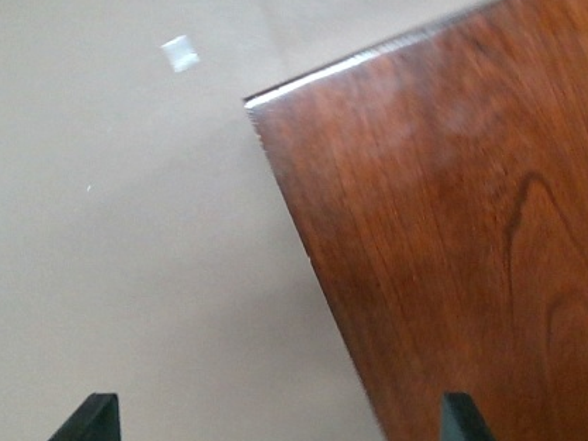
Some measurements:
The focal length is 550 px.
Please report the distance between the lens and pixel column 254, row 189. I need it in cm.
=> Looks like 56.8 centimeters.
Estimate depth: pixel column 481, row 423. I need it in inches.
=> It's roughly 5.2 inches from the lens.
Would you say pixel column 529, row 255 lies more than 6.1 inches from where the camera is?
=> yes
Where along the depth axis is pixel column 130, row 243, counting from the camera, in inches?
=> 22.8 inches or so.
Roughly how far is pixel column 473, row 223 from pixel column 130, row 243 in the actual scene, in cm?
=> Just about 36.5 centimeters.
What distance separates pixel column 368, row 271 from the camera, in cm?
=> Maybe 36.6 centimeters.
